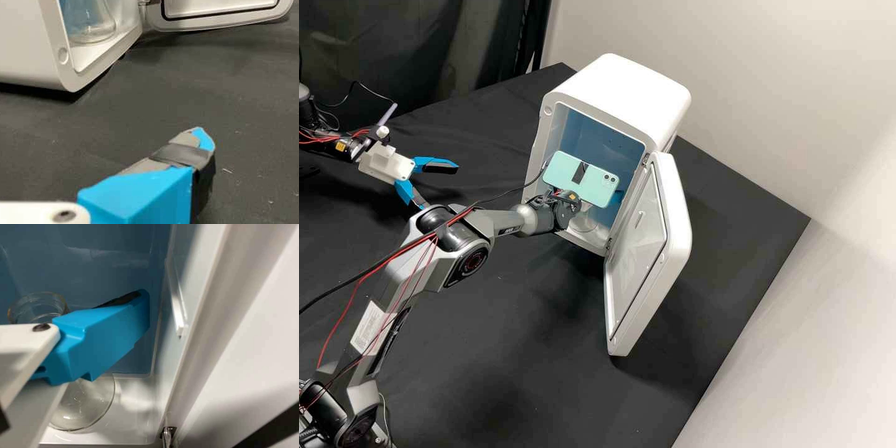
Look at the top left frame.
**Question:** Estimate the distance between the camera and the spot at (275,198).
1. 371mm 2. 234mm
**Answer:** 2. 234mm

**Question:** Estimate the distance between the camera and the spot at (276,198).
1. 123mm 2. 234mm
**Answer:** 2. 234mm

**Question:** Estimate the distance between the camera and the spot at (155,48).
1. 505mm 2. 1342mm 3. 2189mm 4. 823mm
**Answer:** 1. 505mm

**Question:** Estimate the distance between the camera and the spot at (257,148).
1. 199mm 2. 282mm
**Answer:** 2. 282mm

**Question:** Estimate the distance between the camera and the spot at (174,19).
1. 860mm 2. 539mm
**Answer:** 2. 539mm

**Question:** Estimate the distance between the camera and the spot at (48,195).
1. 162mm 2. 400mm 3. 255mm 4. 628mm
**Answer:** 3. 255mm

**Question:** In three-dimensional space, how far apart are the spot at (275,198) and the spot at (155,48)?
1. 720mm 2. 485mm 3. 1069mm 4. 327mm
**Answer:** 4. 327mm

